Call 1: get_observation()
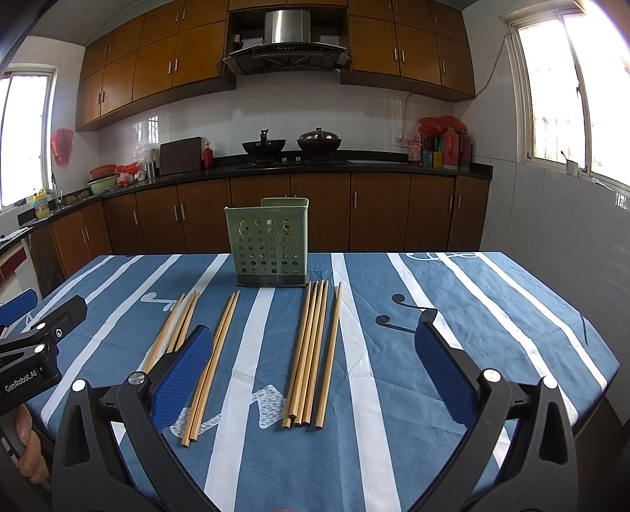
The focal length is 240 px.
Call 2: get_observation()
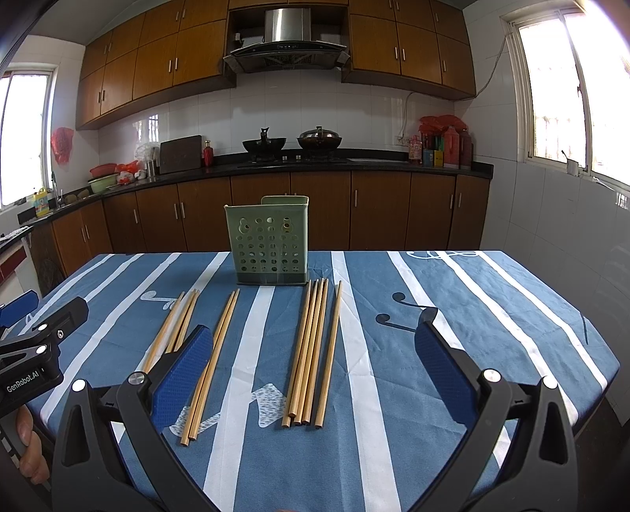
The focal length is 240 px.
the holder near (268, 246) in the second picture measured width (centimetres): 13.2
